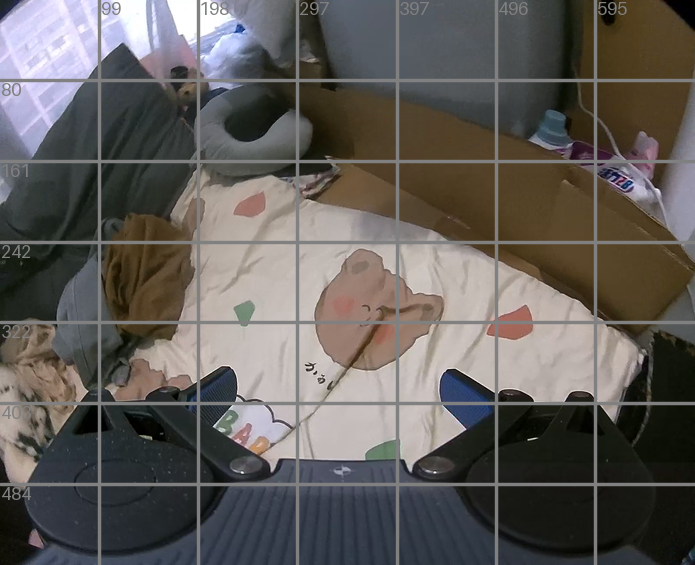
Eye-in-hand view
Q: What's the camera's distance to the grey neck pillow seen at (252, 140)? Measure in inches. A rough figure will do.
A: About 26in
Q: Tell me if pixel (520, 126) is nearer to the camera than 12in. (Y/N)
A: N
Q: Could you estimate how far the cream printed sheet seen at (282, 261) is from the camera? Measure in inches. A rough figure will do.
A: About 24in
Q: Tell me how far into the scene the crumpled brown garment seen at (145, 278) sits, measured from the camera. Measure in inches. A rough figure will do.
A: About 22in
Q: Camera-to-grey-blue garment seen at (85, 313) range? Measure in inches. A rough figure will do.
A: About 19in
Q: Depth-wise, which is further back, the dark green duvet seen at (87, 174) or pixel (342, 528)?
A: The dark green duvet seen at (87, 174)
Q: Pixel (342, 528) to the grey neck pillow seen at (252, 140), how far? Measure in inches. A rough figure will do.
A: About 31in
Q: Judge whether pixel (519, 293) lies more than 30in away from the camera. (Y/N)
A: N
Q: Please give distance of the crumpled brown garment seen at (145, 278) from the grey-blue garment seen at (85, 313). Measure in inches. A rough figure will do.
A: About 6in
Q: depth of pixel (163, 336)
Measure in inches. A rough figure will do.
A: About 22in
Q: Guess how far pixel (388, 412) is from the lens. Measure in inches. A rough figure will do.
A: About 17in
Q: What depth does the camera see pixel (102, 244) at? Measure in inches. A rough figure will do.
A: About 24in
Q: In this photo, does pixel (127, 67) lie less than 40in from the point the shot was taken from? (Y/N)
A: Y
